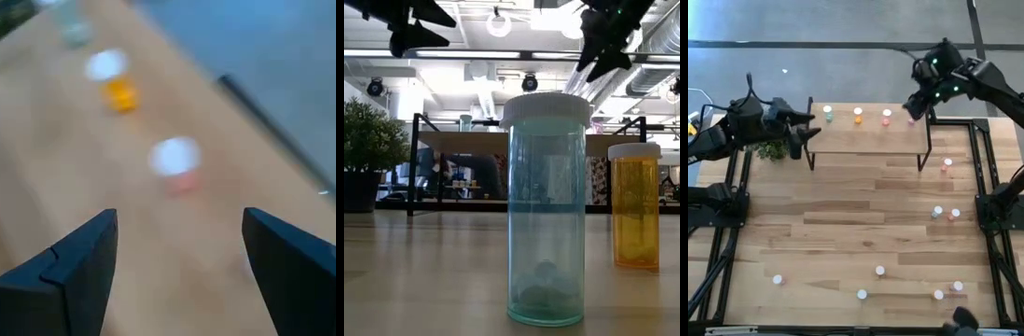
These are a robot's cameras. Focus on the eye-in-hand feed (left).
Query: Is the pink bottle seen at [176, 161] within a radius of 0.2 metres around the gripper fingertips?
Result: Yes.
